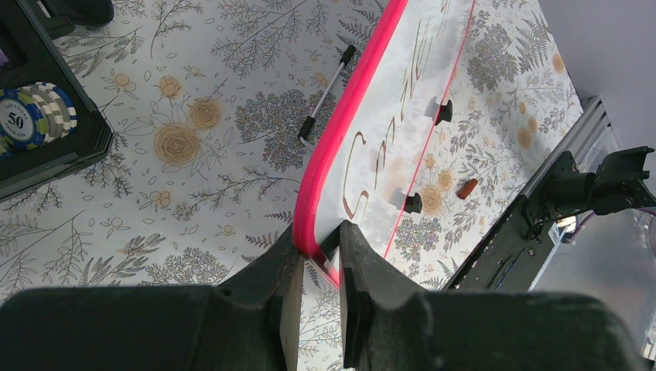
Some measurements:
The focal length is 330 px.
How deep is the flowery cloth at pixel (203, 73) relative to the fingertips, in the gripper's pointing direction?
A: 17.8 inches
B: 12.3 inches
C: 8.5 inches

C

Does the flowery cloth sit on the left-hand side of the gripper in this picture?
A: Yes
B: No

A

